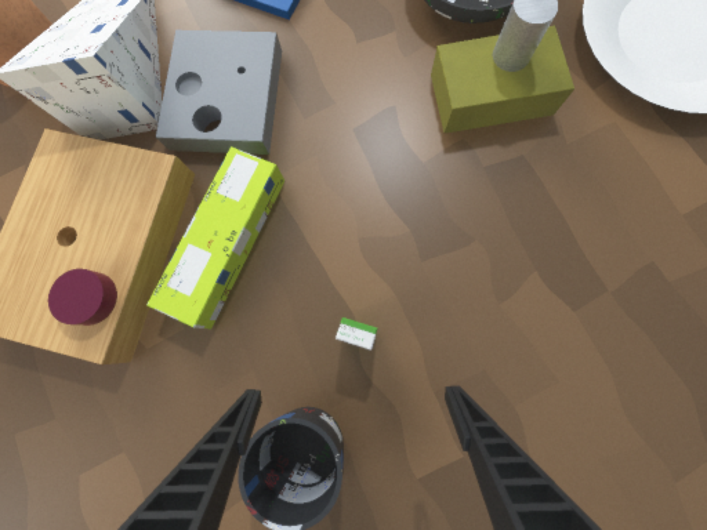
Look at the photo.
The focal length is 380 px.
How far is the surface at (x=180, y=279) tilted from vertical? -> roughly 90 deg
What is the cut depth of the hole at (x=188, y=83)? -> roughly 6 millimeters
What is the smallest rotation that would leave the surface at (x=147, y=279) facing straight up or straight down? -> roughly 90 deg
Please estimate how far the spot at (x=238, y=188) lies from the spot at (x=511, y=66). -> roughly 216 millimeters
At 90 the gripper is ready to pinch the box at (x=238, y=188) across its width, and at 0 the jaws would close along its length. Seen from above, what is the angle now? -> roughly 65 deg
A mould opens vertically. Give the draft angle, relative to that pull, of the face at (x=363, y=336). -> roughly 90 deg
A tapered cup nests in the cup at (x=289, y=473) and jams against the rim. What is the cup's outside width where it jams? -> roughly 52 millimeters
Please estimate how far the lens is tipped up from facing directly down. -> roughly 12 deg
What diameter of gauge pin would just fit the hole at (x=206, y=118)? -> roughly 24 millimeters
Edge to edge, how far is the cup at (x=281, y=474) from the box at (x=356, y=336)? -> roughly 48 millimeters
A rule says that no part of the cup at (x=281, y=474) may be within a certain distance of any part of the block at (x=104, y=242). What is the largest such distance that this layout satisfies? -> roughly 117 millimeters
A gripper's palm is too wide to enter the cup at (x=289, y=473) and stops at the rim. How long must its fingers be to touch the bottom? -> roughly 52 millimeters
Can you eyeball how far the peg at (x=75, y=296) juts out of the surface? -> roughly 14 millimeters
